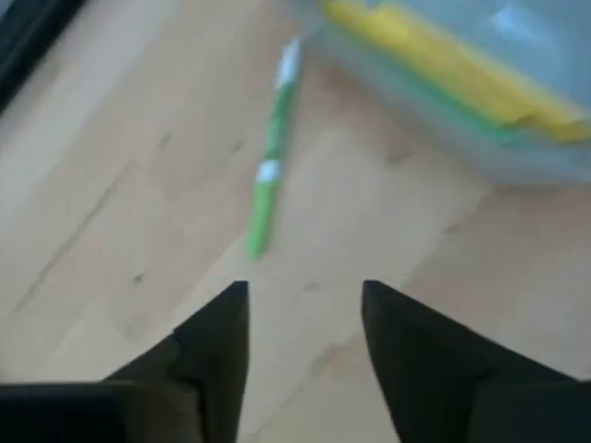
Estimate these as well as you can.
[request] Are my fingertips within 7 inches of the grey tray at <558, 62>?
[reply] no
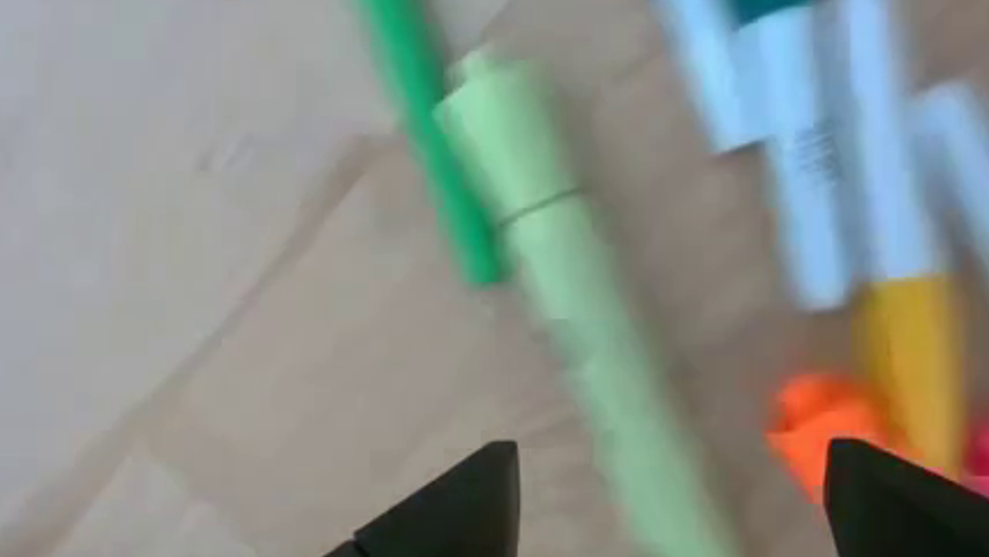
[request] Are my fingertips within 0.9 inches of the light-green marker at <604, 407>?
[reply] no
